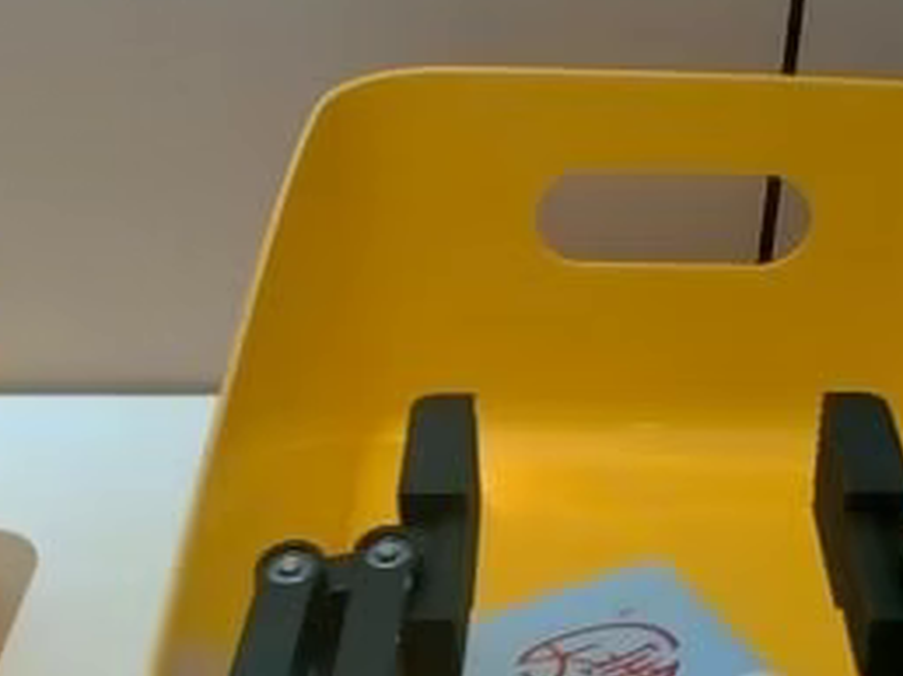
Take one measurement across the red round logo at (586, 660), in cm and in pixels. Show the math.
Physical size ≈ 3.9 cm
Endpoints: (519, 660), (677, 660)
Size in the image = 677 - 519 = 158 px
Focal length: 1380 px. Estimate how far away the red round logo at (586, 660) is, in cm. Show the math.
Depth = focal length * physical size / size in the image = 1380 * 3.9 / 158 = 34.1 cm
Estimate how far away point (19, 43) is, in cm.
38.5
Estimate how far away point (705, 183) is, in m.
0.43
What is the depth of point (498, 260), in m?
0.41
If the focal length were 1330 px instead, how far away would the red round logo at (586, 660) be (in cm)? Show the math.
Depth = focal length * physical size / size in the image = 1330 * 3.9 / 158 = 32.8 cm
